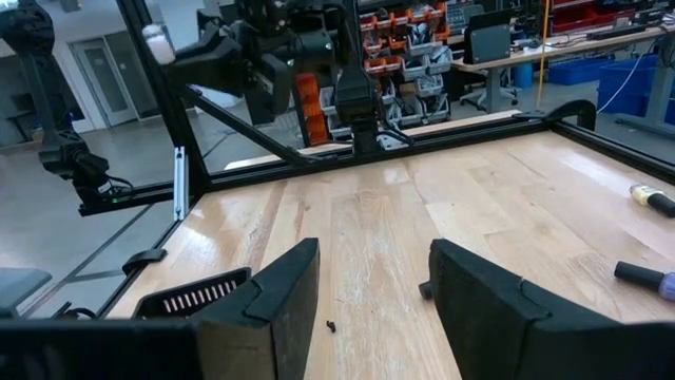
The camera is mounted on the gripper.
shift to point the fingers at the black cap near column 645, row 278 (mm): 251 to the right, 116 down
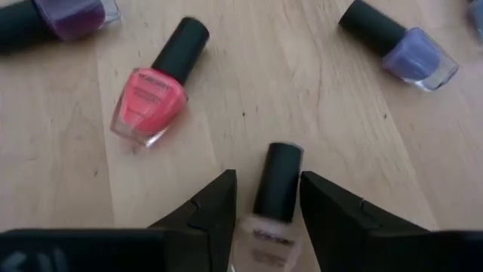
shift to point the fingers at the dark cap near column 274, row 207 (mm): 1 to the right, 2 down
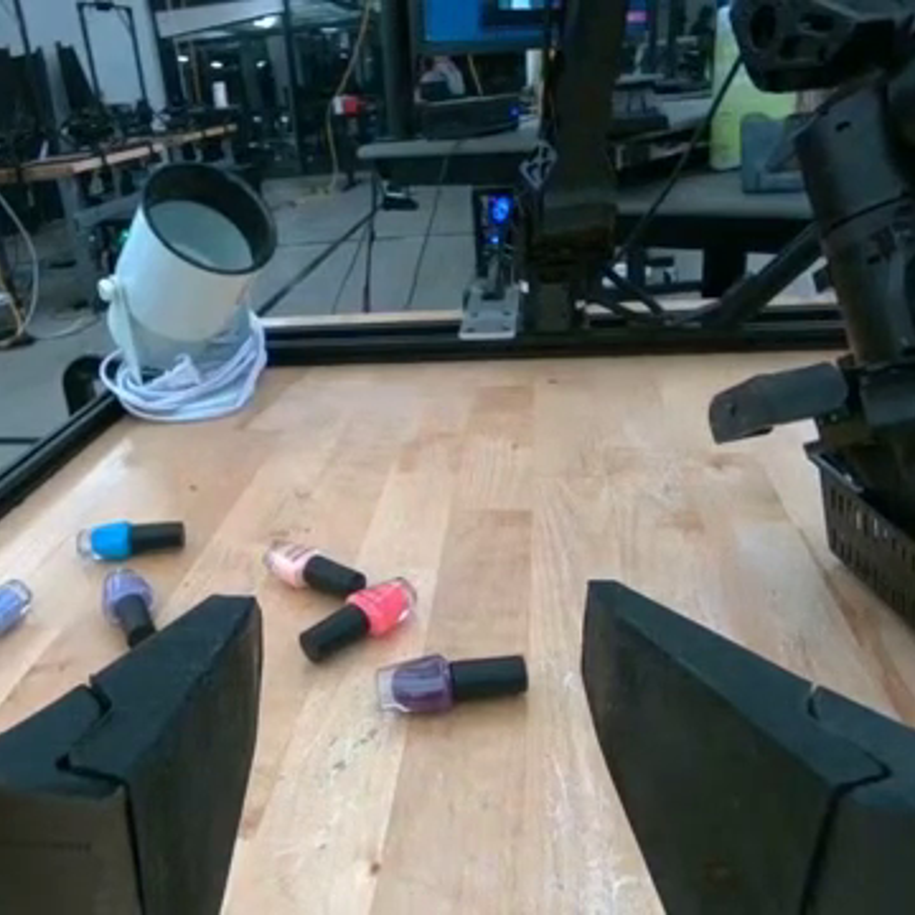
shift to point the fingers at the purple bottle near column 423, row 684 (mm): 23 to the right, 146 down
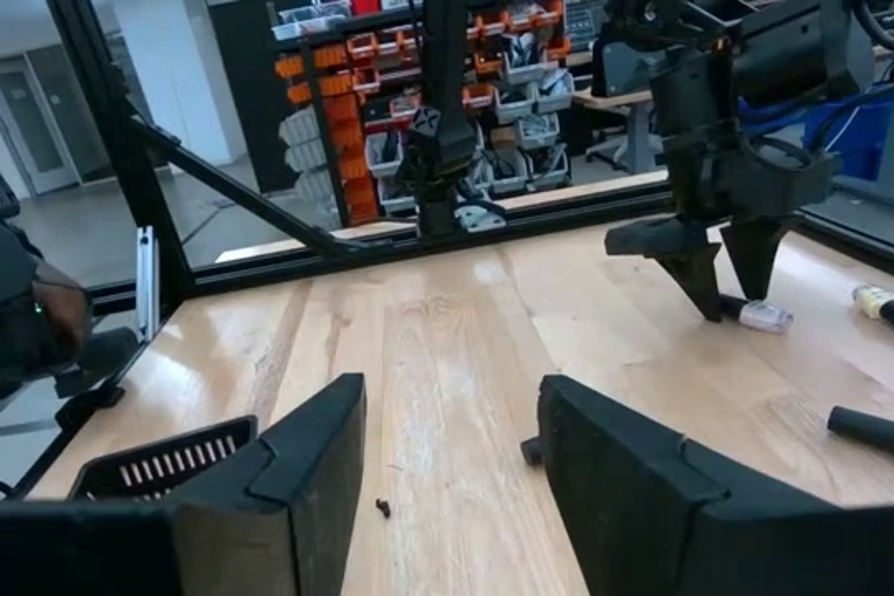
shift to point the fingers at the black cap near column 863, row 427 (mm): 248 to the right, 114 down
